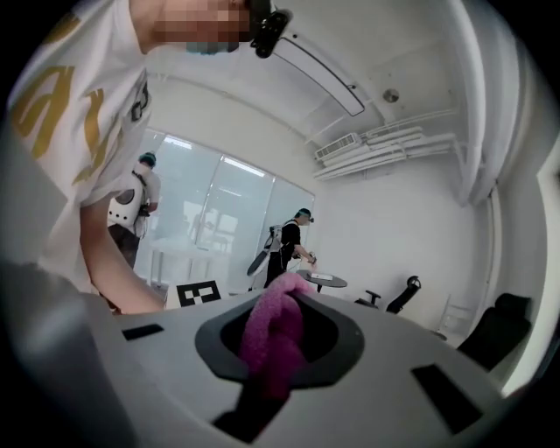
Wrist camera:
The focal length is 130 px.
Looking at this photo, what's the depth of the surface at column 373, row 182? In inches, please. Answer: 83.7 inches
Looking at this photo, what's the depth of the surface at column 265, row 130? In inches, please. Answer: 92.5 inches
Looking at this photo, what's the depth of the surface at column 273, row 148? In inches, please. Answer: 96.7 inches
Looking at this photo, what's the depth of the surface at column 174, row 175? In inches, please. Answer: 66.3 inches
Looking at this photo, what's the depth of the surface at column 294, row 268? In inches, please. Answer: 107.5 inches
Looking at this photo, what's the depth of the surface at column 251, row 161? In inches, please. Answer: 89.2 inches
